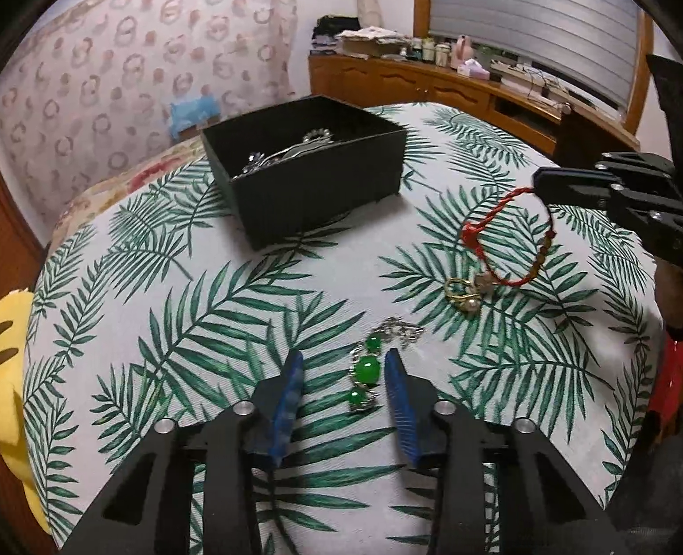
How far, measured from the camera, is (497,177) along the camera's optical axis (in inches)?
9.43

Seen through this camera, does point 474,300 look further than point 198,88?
No

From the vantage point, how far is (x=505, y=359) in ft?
0.409

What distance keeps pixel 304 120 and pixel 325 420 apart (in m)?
0.262

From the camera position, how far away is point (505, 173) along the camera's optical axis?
0.248 metres

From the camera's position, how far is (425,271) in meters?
0.162

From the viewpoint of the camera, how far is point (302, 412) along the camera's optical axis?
11.3cm

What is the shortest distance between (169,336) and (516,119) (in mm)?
1390

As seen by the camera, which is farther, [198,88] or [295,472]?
[198,88]

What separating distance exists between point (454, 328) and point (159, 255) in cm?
21.2

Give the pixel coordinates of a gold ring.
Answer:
[463, 291]

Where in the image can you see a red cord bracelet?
[471, 229]

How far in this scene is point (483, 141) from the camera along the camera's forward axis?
30.3 cm

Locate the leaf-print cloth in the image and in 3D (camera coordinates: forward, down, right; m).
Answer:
(168, 297), at (0.154, 0.012, -0.114)

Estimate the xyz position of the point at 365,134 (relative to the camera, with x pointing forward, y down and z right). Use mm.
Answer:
(211, -122, 20)

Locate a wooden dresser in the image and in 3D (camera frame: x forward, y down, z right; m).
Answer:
(433, 84), at (1.103, -1.014, 0.473)

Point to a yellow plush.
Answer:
(7, 377)

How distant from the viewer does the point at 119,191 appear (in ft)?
2.691

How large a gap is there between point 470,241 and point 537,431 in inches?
3.98

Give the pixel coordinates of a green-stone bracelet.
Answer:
[364,367]

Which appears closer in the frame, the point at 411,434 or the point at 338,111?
the point at 411,434

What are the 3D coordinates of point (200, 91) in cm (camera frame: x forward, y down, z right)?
(139.3, -132.0, -99.2)

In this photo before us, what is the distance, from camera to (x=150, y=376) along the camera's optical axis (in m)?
0.120
